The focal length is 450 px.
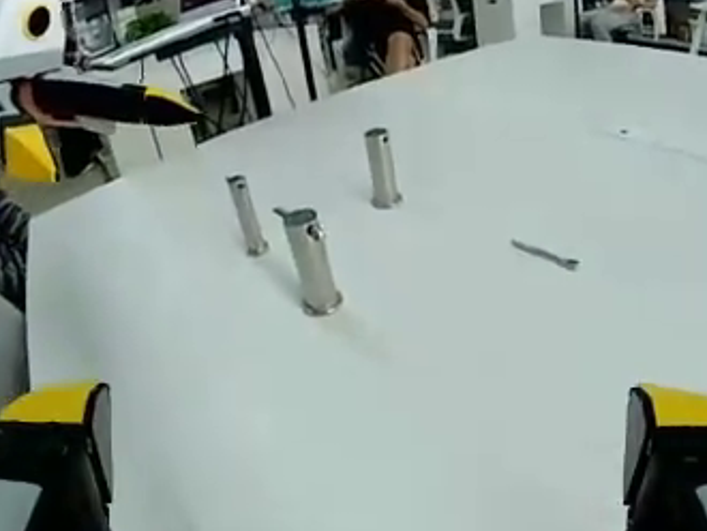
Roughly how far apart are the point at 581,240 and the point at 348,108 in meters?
0.455

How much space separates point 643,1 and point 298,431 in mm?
4515

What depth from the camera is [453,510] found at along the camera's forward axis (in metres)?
0.162

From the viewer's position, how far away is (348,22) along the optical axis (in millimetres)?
2253

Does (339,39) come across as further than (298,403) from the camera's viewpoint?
Yes

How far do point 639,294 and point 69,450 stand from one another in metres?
0.284

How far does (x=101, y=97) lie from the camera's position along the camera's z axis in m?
0.288

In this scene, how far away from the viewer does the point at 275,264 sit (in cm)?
33.4

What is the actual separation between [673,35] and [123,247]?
5283 mm

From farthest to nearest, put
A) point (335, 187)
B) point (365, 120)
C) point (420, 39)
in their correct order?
point (420, 39)
point (365, 120)
point (335, 187)

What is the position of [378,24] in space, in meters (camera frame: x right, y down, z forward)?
(0.138, -1.282, 2.191)

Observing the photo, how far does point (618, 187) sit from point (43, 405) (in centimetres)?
40.7

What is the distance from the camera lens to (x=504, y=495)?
163 mm

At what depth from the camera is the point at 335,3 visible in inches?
66.76

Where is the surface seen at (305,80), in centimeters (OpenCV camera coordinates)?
(-23.6, -90.1, 208.5)

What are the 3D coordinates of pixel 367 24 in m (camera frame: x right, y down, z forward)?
(0.081, -1.294, 2.212)

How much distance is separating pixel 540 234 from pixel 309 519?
24.1cm

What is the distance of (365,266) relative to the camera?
1.035 ft

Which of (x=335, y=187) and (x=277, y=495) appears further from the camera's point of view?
(x=335, y=187)

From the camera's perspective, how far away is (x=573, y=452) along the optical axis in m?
0.170

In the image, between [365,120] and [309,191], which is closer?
[309,191]

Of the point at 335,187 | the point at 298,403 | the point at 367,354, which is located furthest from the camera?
the point at 335,187

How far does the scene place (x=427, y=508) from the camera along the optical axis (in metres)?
0.165
